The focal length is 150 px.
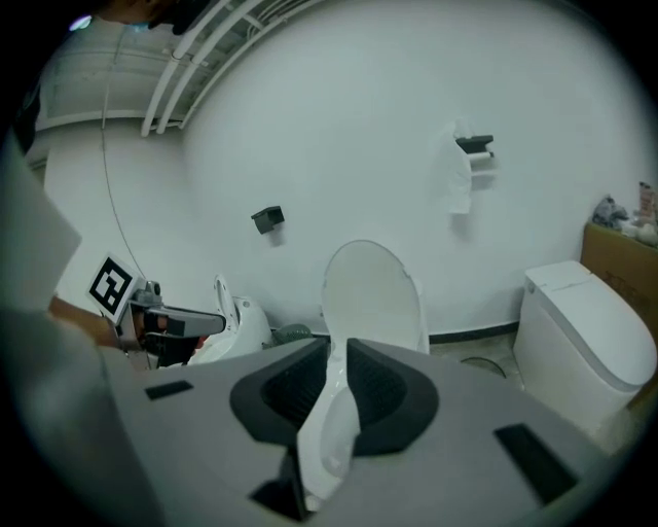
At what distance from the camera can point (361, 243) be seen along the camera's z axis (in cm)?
51.0

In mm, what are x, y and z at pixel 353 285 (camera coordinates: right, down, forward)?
(74, 85, 547)

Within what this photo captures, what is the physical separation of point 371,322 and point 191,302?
5.646ft

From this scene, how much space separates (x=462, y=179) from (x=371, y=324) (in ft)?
2.248

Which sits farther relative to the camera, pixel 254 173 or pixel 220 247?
pixel 220 247

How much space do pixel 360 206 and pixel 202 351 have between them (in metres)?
1.578

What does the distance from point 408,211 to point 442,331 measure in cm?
77.2

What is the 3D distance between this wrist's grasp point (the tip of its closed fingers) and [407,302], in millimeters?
445

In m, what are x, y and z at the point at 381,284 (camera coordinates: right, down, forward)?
(0.165, 0.076, 0.501)

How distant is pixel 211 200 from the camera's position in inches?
46.75

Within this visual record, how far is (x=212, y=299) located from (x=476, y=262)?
2.227 metres

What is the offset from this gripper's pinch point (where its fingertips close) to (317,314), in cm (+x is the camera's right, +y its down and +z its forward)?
(-11.0, 35.3, 104.9)

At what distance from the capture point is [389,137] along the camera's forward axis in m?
0.582

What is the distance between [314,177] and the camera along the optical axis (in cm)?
78.7

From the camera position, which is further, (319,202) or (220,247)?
(220,247)

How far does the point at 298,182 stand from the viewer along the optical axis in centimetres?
83.1

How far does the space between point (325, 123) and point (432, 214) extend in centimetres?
71.4

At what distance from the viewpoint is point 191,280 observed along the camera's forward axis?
1.262 m

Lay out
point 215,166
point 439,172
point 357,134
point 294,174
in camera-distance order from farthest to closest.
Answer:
point 215,166
point 294,174
point 357,134
point 439,172

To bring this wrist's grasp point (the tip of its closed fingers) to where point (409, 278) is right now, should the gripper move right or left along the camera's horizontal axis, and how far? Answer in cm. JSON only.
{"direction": "right", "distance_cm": 24.8}

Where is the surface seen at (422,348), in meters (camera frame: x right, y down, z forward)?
(0.321, 0.310, 0.469)

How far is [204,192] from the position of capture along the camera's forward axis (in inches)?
47.26

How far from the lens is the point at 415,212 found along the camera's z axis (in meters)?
0.668

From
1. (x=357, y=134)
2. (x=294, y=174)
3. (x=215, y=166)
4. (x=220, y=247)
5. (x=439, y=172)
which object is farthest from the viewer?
(x=220, y=247)

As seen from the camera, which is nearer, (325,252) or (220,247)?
(325,252)

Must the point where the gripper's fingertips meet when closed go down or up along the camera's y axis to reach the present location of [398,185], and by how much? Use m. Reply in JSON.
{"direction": "up", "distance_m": 0.409}

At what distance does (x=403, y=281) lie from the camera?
46.4 cm
